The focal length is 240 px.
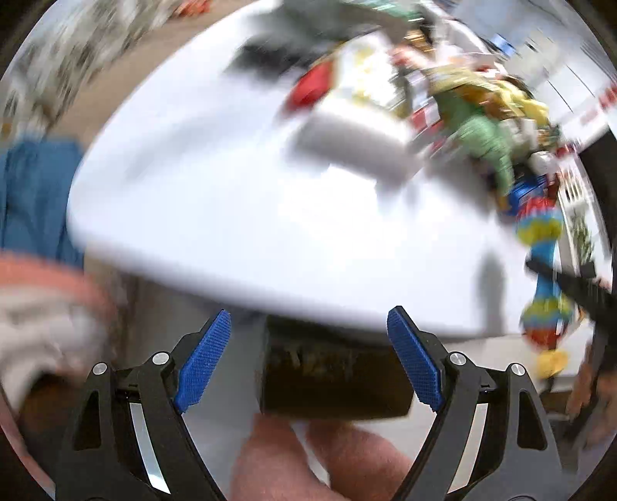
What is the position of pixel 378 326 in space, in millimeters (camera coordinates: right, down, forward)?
(48, 53, 155)

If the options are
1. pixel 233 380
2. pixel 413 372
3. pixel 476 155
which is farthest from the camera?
pixel 233 380

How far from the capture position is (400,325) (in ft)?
0.317

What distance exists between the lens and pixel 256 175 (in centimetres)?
16.1

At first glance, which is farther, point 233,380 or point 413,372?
point 233,380

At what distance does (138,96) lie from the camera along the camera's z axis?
15.6 centimetres

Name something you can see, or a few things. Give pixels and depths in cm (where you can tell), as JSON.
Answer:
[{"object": "brown cardboard box", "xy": [333, 379]}, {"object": "white table", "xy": [246, 215], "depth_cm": 15.1}]

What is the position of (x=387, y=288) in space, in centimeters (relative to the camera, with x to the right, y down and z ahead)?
(5.5, 2.7, 16.1)

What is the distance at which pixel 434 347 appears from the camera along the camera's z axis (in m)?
0.078

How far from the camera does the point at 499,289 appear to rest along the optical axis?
7.62 inches

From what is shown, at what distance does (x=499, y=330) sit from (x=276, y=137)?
0.289 metres

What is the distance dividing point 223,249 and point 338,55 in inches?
8.97

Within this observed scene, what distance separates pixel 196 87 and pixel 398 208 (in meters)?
0.222

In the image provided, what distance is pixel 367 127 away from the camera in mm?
163

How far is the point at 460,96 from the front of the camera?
0.189m

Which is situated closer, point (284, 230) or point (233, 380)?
point (284, 230)

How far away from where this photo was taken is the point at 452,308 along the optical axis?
0.564 feet

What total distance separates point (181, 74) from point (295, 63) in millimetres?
124
